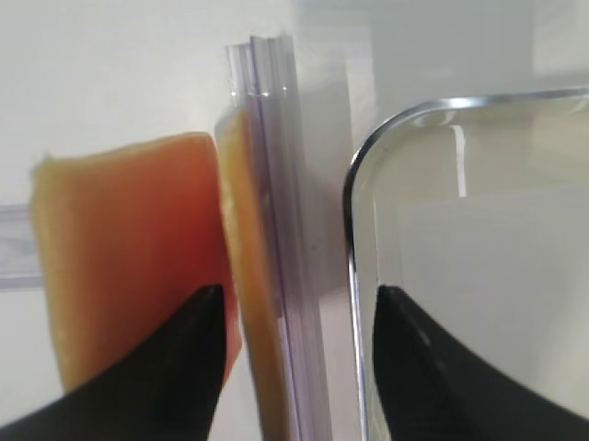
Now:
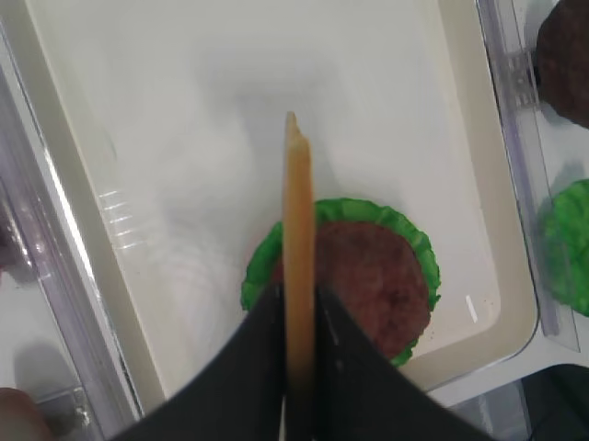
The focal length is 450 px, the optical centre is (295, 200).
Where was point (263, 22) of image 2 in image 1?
out of view
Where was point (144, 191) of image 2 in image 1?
out of view
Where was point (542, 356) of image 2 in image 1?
out of view
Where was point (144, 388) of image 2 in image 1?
out of view
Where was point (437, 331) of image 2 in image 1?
out of view
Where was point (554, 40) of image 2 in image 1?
out of view
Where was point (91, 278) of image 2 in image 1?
out of view
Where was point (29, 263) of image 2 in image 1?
out of view
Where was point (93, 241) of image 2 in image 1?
out of view
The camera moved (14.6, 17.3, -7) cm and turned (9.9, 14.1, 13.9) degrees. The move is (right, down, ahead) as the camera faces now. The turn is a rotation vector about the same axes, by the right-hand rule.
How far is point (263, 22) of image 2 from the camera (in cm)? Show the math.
Match in image 1: out of view, so can't triangulate
Depth ≈ 26.5 cm
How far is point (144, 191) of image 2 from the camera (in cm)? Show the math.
Match in image 1: out of view, so can't triangulate
Depth ≈ 26.1 cm
